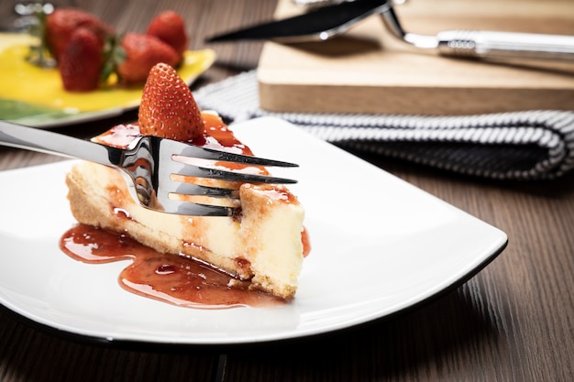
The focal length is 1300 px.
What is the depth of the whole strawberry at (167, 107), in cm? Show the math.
Edges: (169, 65), (169, 139)
Real span ≈ 3.2 cm
Apparent span = 139 - 65 = 74 px
Distance from the camera = focal length × real span / apparent span = 1300 × 3.2 / 74 = 56.2 cm
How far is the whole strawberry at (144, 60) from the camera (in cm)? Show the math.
Edges: (118, 64), (177, 64)
Real span ≈ 3.4 cm
Apparent span = 177 - 118 = 59 px
Distance from the camera = focal length × real span / apparent span = 1300 × 3.4 / 59 = 74.9 cm
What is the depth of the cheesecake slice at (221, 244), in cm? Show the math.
Edges: (76, 163), (307, 255)
Real span ≈ 10.8 cm
Apparent span = √((307 - 76)² + (255 - 163)²) = 249 px
Distance from the camera = focal length × real span / apparent span = 1300 × 10.8 / 249 = 56.4 cm
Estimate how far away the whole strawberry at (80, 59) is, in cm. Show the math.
Edges: (80, 27), (80, 91)
Real span ≈ 3.7 cm
Apparent span = 91 - 27 = 64 px
Distance from the camera = focal length × real span / apparent span = 1300 × 3.7 / 64 = 75.2 cm
